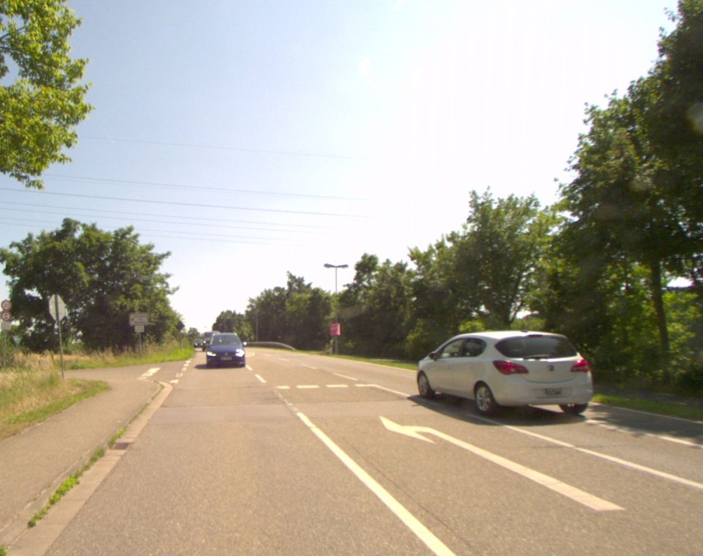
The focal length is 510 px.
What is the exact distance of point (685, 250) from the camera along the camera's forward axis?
15.9m

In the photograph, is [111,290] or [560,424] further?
[111,290]

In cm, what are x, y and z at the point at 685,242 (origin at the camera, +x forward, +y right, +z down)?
(1619, 816, -76)

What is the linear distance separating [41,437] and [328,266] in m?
30.1

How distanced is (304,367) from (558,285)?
35.1 feet

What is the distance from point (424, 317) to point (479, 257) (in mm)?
10979

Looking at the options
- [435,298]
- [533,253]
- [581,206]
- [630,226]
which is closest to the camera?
[630,226]

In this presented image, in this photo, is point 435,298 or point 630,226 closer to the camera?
point 630,226

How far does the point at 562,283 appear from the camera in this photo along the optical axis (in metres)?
22.9

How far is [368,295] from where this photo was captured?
50.5 meters

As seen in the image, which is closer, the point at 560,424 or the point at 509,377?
the point at 560,424

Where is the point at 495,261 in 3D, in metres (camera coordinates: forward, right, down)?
(30.73, 7.09, -0.68)

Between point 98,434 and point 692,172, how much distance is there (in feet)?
47.8

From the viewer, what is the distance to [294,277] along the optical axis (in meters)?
78.1

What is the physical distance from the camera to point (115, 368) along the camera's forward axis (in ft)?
78.9

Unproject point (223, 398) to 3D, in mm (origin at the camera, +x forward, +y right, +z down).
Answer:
(12425, -3257, 3040)

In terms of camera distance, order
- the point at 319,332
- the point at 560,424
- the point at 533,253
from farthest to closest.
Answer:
the point at 319,332, the point at 533,253, the point at 560,424

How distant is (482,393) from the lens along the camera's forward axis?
9.47m

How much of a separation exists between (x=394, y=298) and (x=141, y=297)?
19722 millimetres

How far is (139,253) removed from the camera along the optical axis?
34.5 meters

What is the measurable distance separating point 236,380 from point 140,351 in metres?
16.1

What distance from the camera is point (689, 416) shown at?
462 inches

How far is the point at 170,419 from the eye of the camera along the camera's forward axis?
9.31m
